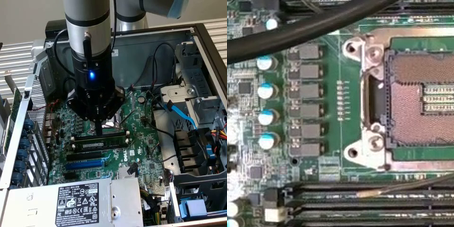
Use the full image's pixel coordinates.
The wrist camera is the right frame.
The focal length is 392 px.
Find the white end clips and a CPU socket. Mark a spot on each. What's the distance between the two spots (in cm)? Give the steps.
White end clips: pixel (277, 214), depth: about 19.4 cm
CPU socket: pixel (431, 95), depth: about 21.0 cm
Gap across the image: about 9.9 cm
Depth gap = 21.0 - 19.4 = 1.6 cm
Straight-line distance = sqrt(gap across the image^2 + depth gap^2) = sqrt(9.9^2 + 1.6^2) = 10.0 cm
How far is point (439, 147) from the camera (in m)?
0.210
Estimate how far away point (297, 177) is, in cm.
21.3
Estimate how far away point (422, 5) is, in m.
0.205
